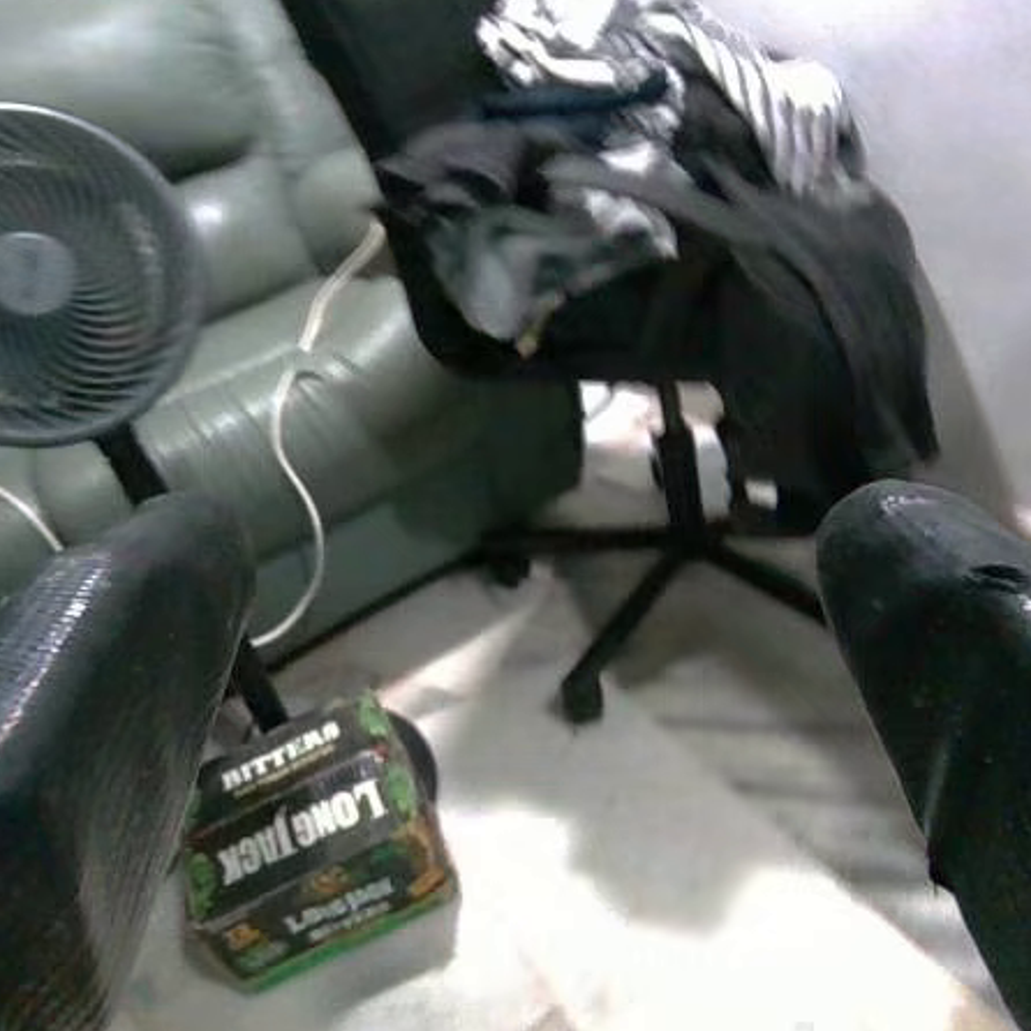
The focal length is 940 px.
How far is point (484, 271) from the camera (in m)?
0.849
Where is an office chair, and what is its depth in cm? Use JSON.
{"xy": [666, 278], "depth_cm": 80.4}
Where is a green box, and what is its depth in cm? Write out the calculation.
Position in the image: (308, 847)
Endpoints: (261, 737), (356, 943)
Span in the image = √((356 − 261)² + (943 − 737)²) = 227 px
Real span ≈ 21.5 cm
Distance = focal length × real span / span in the image = 940 × 21.5 / 227 = 89.0 cm
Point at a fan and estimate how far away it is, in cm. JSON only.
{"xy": [21, 278], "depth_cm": 65.7}
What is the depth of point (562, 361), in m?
0.883
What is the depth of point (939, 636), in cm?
7.7
